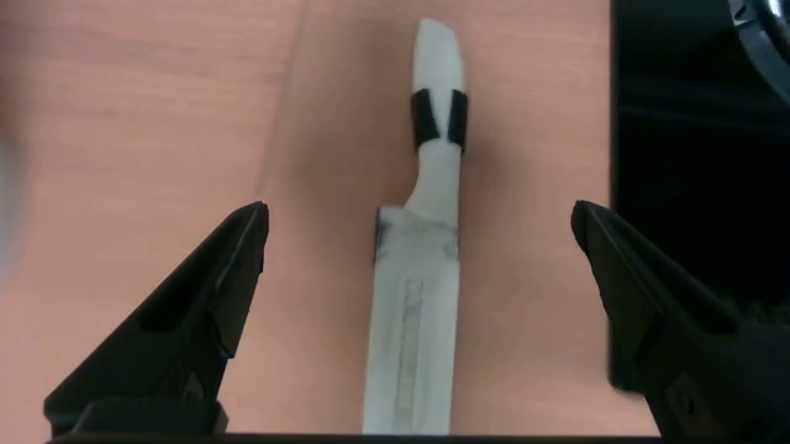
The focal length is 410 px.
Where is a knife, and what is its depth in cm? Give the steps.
Pixel: (417, 322)
Opposite edges: (377, 225), (457, 230)
Size in the image = √((457 − 377)² + (230 − 225)²) = 80 px
Physical size ≈ 4.4 cm
Depth = focal length × physical size / size in the image = 410 × 4.4 / 80 = 22.6 cm
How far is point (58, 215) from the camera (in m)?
0.234
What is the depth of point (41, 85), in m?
0.260
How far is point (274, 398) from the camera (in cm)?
20.7
